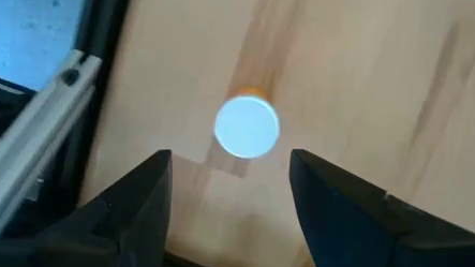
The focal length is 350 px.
> Check whether the white cap near (246, 125) measures more than 6cm from side to side. Answer yes or no.
no
> Where along the depth axis is the white cap near (246, 125), counting from the camera (cm)? No need to be exact.
About 14cm.
